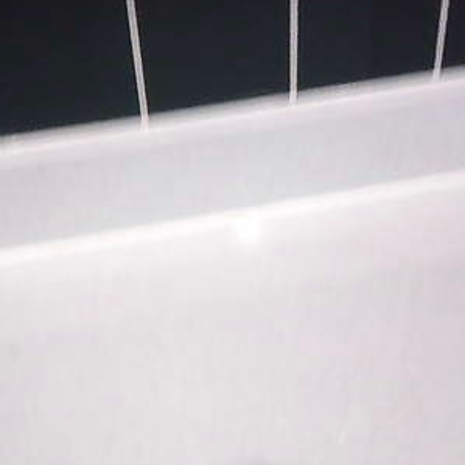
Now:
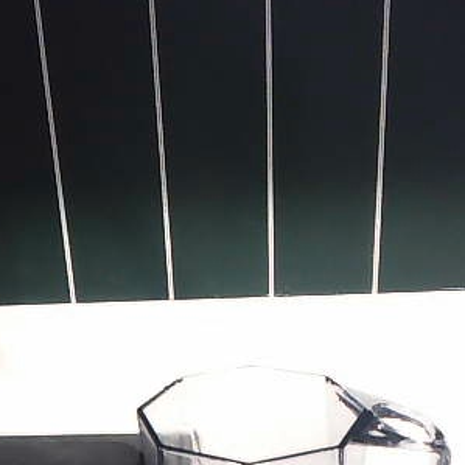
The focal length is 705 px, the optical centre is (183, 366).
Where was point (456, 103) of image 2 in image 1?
out of view
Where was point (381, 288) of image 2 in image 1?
[153, 102]
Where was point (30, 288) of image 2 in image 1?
out of view
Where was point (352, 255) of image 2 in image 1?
[99, 53]
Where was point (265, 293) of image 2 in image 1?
out of view
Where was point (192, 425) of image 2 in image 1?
out of view
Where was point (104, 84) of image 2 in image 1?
out of view
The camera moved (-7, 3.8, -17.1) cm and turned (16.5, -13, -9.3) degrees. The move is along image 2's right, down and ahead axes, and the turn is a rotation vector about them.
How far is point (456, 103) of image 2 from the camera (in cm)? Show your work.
Same point in image 1: out of view, so can't triangulate
Estimated depth ≈ 48.4 cm
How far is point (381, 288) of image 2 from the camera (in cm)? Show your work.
Same point in image 1: (153, 102)
Lens distortion: small
With the camera's turn undone = (153, 102) rotated by (-16.5, 13, 9.3) degrees = (337, 325)
Parallax in x = 337 − 381 = -44 px
Pixels from centre = 337 − 183 = 154 px
Depth = (focal length × move right − pixels from centre × move ahead) ÷ parallax = (705 × (-7) − 154 × (-17.1)) ÷ (-44) = (-4935 − (-2633.4)) ÷ (-44) = -2301.6 ÷ (-44) = 52.3 cm
